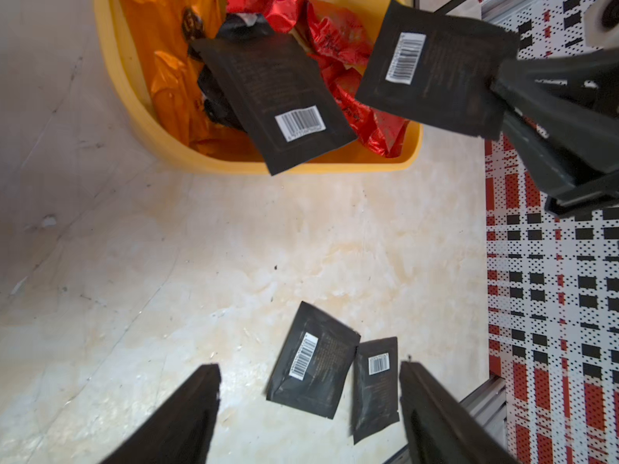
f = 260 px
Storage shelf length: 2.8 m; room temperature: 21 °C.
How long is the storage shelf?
2.8 m
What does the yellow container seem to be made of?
It seems to be made of plastic.
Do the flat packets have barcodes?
Yes, white barcode labels are visible on them.
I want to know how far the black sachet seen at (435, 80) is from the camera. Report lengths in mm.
That's 168 millimeters.
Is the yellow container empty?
No, it has crinkly wrappers and packets in it.
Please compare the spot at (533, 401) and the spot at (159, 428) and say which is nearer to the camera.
The spot at (159, 428) is in front.
